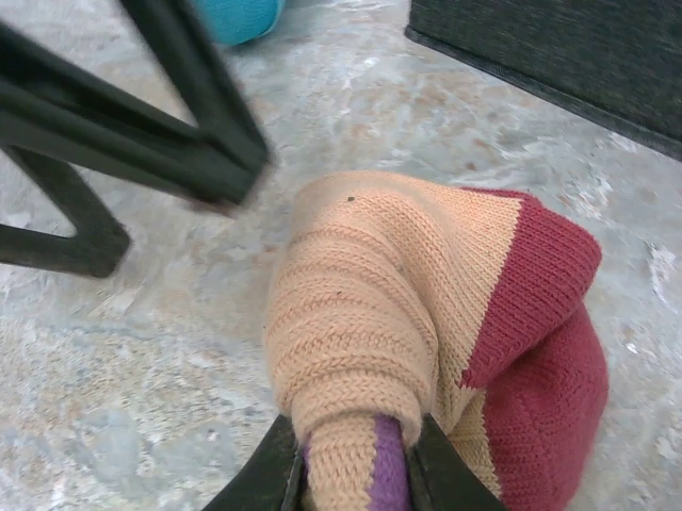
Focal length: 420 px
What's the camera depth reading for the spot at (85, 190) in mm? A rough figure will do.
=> 123 mm.
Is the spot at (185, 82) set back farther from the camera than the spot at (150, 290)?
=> No.
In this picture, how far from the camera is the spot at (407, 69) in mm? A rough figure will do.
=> 232 mm.
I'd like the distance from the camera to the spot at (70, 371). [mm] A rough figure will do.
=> 128 mm.
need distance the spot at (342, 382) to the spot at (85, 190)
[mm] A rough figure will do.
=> 103 mm.
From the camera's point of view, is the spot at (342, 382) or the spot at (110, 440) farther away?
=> The spot at (110, 440).
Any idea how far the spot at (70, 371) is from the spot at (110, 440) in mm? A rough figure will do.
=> 28 mm.
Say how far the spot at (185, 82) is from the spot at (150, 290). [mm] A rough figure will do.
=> 99 mm.
